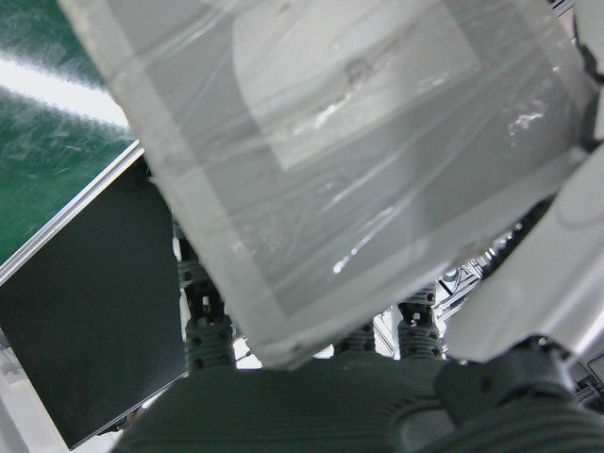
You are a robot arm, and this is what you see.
(1) What's the distance to the spot at pixel (369, 240) from the camera position?
a) 86 millimetres b) 42 millimetres
Solution: a)
(2) What's the camera's distance to the spot at pixel (420, 367)?
a) 56 millimetres b) 220 millimetres c) 111 millimetres
Solution: c)
(3) How distant is the spot at pixel (413, 80) from the spot at pixel (369, 240)?
a) 36 millimetres b) 65 millimetres
Solution: a)
(4) The spot at pixel (290, 408) to the spot at pixel (420, 367), how far?
a) 65 millimetres b) 37 millimetres
Solution: b)
